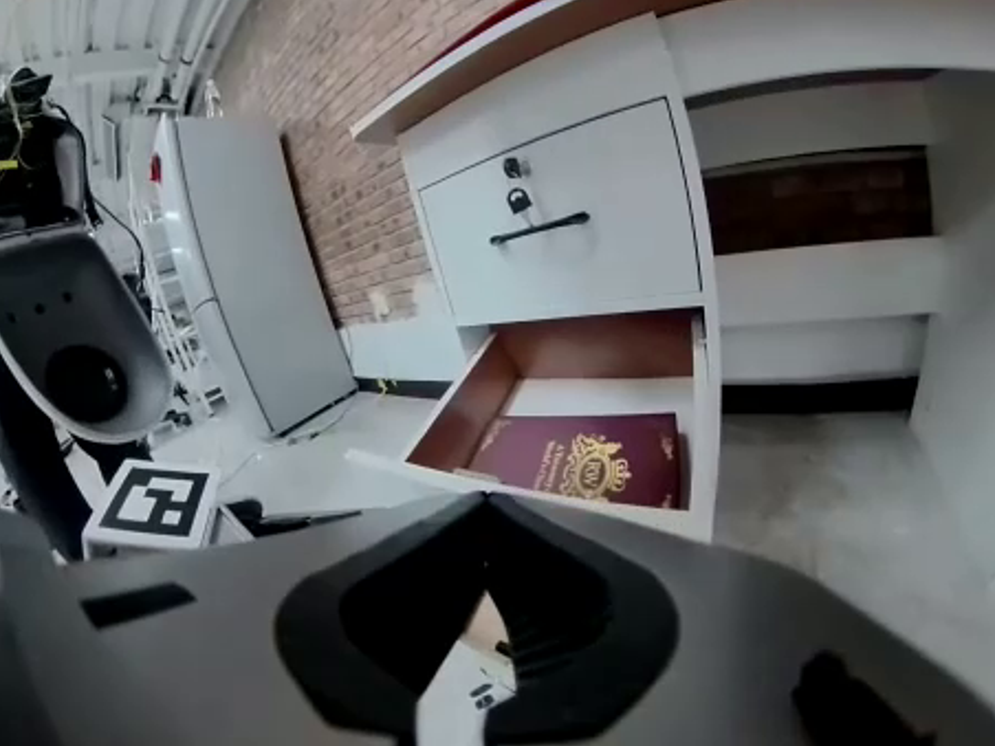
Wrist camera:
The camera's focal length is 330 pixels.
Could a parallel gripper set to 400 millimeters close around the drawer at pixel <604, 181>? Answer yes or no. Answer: Yes.
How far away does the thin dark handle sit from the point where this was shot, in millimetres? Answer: 294 millimeters.
